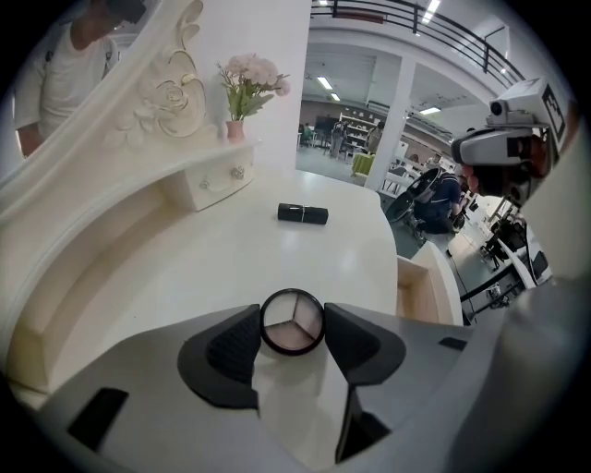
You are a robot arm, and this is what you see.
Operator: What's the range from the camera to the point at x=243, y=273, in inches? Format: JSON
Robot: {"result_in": 5.6}
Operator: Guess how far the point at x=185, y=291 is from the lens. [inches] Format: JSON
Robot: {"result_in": 4.6}
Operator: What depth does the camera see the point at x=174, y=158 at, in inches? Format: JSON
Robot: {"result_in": 5.7}
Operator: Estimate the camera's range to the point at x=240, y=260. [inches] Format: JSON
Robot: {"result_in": 6.0}
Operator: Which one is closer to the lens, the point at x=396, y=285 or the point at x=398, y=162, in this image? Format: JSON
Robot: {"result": "point at x=396, y=285"}
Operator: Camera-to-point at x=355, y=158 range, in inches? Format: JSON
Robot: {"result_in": 112.4}
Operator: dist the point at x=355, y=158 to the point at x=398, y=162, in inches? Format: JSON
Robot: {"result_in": 38.9}
